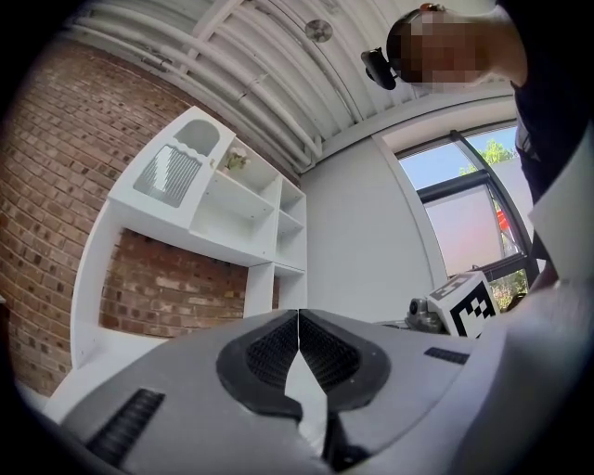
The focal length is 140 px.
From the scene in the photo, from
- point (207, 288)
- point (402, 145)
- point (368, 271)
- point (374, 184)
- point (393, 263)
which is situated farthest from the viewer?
point (402, 145)

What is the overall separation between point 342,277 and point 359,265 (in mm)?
165

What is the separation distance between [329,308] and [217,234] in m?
0.984

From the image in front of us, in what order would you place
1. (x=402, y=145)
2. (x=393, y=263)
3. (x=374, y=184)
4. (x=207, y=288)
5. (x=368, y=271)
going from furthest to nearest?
(x=402, y=145) → (x=374, y=184) → (x=368, y=271) → (x=393, y=263) → (x=207, y=288)

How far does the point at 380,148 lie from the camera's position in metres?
1.262

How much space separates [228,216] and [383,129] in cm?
195.4

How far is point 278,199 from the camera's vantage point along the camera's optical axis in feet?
2.983

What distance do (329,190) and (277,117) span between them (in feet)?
3.426

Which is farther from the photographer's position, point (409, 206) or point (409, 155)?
point (409, 155)

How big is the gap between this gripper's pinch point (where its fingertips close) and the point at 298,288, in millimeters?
847

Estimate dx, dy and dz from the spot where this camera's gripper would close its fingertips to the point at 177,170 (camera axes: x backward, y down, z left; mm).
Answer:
(-315, -314, 483)

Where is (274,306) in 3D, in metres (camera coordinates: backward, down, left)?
(-0.939, 0.510, 0.169)

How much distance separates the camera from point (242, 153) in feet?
2.466

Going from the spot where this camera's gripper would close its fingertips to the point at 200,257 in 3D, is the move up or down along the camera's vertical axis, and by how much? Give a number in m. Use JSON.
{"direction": "down", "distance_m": 0.070}

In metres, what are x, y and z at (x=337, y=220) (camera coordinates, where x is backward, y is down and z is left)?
(-1.314, -0.150, -0.380)

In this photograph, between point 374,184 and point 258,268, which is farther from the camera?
point 374,184

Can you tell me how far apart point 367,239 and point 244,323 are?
1.151m

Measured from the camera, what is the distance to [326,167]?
1699mm

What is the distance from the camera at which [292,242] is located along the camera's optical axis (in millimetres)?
1074

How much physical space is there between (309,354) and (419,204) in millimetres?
1263

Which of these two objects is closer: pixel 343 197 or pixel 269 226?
pixel 269 226

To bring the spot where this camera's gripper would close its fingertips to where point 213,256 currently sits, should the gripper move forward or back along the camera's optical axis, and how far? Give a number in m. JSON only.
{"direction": "forward", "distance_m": 0.575}

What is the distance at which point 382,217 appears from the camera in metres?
1.045

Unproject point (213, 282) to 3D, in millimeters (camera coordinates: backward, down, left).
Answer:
(-723, 272, 493)

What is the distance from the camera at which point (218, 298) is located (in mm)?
720

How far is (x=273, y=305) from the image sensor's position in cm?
94.1

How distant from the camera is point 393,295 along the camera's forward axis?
0.802 metres
